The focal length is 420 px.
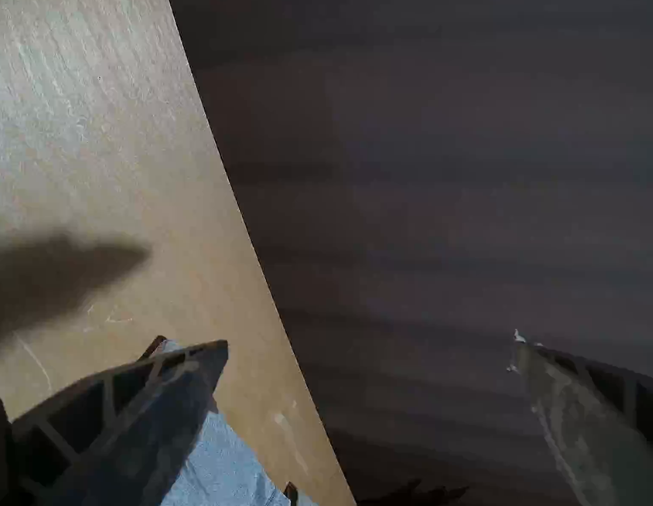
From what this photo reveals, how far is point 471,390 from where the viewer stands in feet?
3.527

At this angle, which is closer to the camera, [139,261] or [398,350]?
[139,261]

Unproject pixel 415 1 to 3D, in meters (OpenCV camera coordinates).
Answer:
(0.136, -0.401, 0.612)

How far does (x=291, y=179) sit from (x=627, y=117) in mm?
667

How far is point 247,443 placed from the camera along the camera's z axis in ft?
1.072

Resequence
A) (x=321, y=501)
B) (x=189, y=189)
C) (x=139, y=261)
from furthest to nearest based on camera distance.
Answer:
(x=321, y=501) → (x=189, y=189) → (x=139, y=261)

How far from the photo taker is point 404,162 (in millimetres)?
788

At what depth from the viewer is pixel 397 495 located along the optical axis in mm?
1322

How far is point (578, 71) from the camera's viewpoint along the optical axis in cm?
56.4

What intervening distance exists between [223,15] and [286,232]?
498 millimetres

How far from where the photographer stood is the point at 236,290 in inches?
11.89

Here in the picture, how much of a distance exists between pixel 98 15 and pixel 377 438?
4.797 feet

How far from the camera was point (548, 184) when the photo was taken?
686 millimetres

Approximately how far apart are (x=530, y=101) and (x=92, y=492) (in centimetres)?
72.6

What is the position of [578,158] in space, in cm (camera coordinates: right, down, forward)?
(42.2, -15.9, 63.6)

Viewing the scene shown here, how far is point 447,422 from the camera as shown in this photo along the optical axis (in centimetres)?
119.9

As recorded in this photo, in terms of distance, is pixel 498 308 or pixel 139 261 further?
pixel 498 308

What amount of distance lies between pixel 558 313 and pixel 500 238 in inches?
8.58

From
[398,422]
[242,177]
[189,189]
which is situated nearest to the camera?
[189,189]

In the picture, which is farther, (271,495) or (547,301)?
(547,301)

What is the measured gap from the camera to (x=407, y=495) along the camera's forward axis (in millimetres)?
1312

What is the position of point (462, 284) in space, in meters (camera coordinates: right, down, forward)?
(0.298, 0.073, 0.892)

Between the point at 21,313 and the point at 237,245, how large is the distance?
0.143 meters
